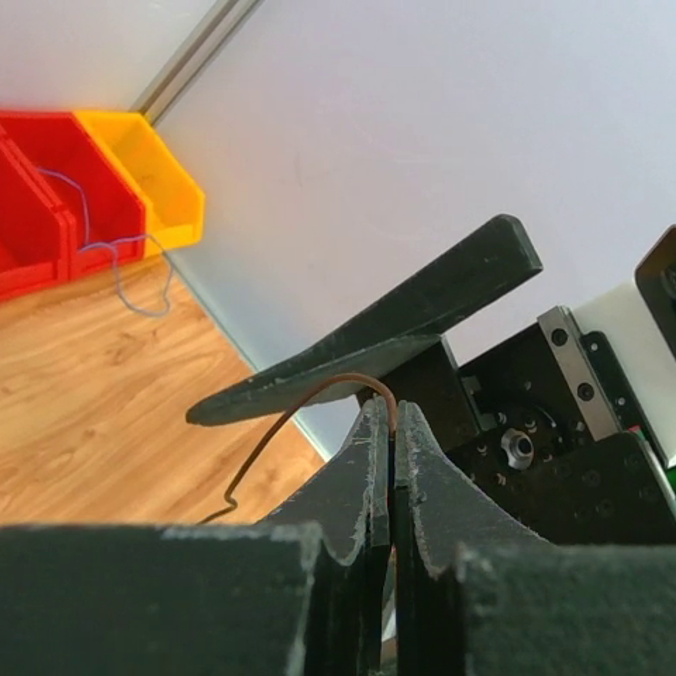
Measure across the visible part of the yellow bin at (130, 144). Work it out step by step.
Physical span ≈ 19.3 cm
Edges: (112, 111), (194, 243)
Span in the image = √((194 - 112)² + (243 - 111)²) = 155 px
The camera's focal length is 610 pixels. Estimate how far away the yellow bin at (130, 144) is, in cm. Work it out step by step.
Depth = focal length × physical span / span in the image = 610 × 19.3 / 155 = 76.0 cm
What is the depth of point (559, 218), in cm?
73.8
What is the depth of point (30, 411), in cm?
56.4
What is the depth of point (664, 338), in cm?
18.9
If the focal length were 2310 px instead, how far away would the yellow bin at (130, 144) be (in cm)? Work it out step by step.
Depth = focal length × physical span / span in the image = 2310 × 19.3 / 155 = 287.6 cm
